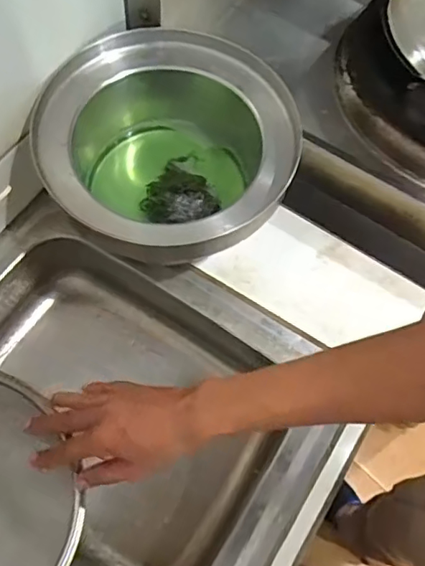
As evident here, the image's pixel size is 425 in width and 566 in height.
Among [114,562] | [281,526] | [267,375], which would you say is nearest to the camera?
[267,375]

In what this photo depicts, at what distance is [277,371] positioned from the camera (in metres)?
0.412

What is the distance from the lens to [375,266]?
72.6 centimetres

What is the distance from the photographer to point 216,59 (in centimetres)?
68.7

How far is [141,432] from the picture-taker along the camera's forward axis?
44.7cm

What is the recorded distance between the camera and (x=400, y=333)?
14.92 inches

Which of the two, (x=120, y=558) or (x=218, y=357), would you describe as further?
(x=218, y=357)

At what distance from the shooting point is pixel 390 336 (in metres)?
0.383

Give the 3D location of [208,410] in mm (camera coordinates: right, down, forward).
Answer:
(-3, 100, 427)

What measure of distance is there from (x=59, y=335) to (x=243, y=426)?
461 mm

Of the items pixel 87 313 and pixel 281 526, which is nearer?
pixel 281 526

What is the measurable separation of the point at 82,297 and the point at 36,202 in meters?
0.158

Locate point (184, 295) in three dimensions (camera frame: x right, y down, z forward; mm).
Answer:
(-36, 16, 706)

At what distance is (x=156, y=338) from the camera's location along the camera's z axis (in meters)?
0.799

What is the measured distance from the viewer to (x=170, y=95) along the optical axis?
0.774m

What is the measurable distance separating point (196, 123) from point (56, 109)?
0.716ft

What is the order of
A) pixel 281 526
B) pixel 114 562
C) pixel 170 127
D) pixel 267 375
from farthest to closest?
pixel 170 127, pixel 114 562, pixel 281 526, pixel 267 375

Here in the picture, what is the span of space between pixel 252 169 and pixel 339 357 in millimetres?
430

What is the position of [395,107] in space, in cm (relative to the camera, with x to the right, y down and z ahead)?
(23.8, -22.8, 70.8)

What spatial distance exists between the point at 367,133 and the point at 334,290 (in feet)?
0.747

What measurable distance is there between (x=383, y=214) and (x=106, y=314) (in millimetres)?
417

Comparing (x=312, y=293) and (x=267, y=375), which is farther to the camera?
(x=312, y=293)

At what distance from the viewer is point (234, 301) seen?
699 mm
